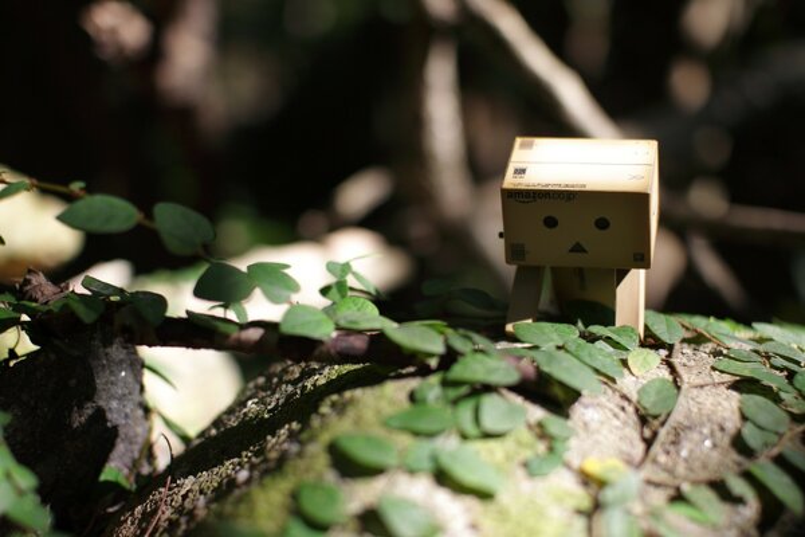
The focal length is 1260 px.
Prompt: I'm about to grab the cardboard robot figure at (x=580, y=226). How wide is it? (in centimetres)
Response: About 4.9 centimetres.

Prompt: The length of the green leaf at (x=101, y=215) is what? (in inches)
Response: About 0.9 inches.

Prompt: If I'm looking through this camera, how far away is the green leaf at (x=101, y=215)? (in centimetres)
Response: About 37.0 centimetres.

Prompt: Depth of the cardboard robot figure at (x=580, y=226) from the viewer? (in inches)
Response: About 16.0 inches.

